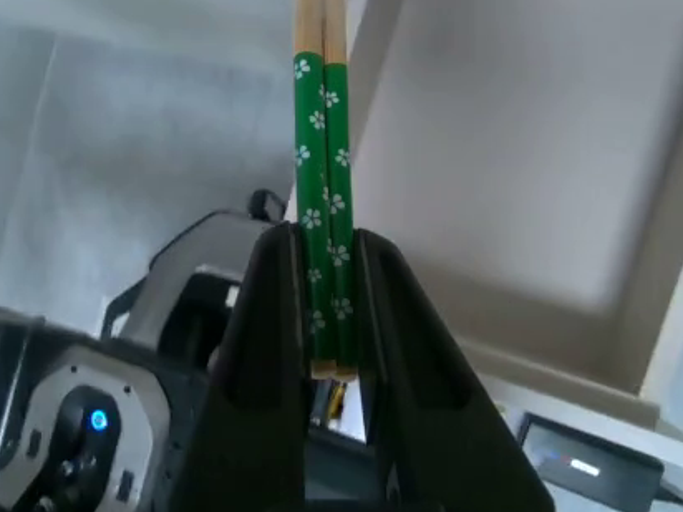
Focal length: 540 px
What's nearer the camera in this picture, point (65,168) or point (47,504)?
1) point (47,504)
2) point (65,168)

1)

Could you tell me how far apart point (315,237) and point (264,135) really are?
1) 96 cm
2) 31 cm
3) 54 cm
4) 169 cm

1)

Check whether the distance from the camera to point (315,237) is below 7 cm.
1) No
2) Yes

1)

the depth at point (624,328)?
1) 57 cm
2) 101 cm
3) 180 cm
4) 32 cm

1)

Let me know the depth of point (161,82).
1) 290 cm
2) 180 cm
3) 469 cm
4) 111 cm

4)

Depth of point (264,135) from the viewer?
1) 106 cm
2) 188 cm

1)

